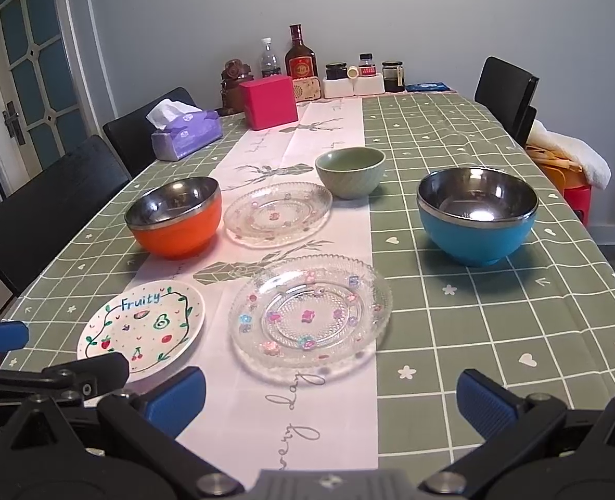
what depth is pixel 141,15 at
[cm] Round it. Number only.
116
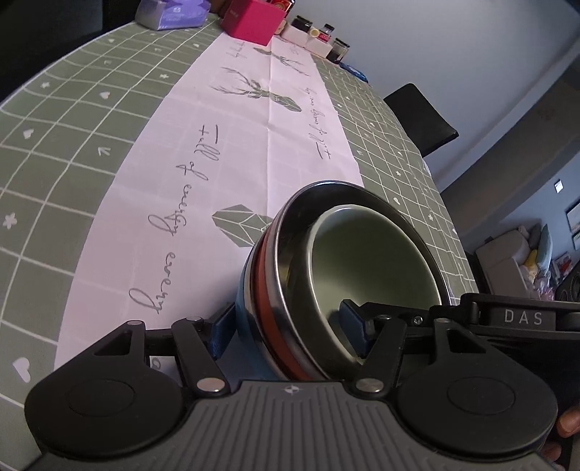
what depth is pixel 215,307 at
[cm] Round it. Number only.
18
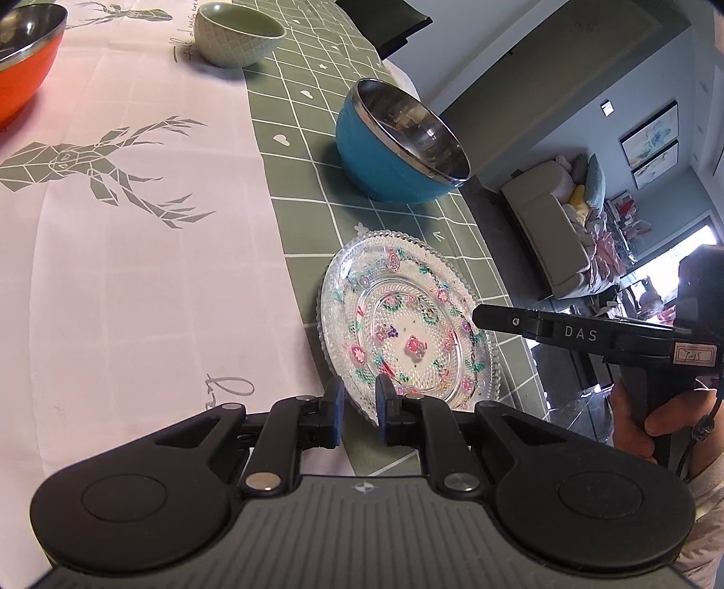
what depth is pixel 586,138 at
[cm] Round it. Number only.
202
